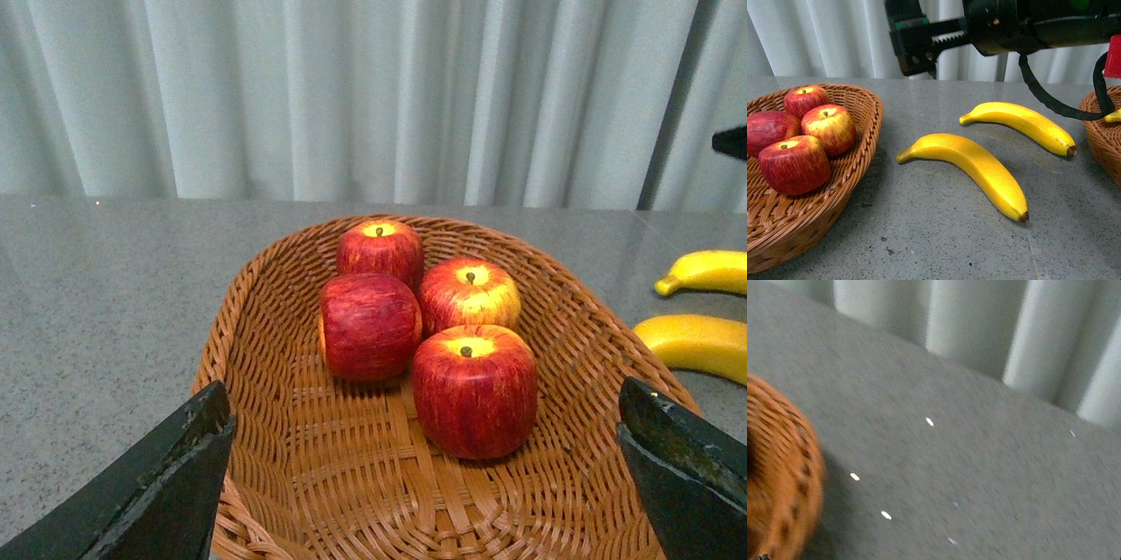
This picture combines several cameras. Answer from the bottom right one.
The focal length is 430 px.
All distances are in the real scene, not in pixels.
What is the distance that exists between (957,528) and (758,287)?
0.476 m

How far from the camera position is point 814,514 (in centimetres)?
23.7

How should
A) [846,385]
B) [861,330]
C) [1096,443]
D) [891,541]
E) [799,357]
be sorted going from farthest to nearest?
[861,330] > [799,357] > [846,385] > [1096,443] > [891,541]

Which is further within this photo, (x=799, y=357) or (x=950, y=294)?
(x=799, y=357)

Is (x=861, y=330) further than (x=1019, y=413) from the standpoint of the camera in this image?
Yes

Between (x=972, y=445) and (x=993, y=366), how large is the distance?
0.454 feet

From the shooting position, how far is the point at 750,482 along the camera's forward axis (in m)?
0.306

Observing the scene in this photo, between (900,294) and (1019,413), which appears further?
(900,294)

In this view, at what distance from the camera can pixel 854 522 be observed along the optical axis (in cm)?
30.9

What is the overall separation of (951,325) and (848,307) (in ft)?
0.454

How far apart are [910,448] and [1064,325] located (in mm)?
181

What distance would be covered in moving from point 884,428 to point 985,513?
0.129m

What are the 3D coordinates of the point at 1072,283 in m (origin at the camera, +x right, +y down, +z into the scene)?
(0.117, -0.115, 0.387)

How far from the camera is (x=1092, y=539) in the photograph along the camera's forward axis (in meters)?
0.315

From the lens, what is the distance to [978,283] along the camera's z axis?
43.7 cm

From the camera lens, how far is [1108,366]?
1.301 ft

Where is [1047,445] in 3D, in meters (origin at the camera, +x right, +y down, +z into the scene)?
(0.103, 0.024, 0.396)

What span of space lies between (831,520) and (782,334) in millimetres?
292

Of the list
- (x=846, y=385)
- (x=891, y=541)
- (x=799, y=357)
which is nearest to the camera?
(x=891, y=541)

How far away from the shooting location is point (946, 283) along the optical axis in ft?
1.444

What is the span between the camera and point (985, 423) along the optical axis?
41.3cm

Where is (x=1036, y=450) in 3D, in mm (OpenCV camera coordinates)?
(91, 28, 389)

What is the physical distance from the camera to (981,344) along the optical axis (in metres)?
0.482
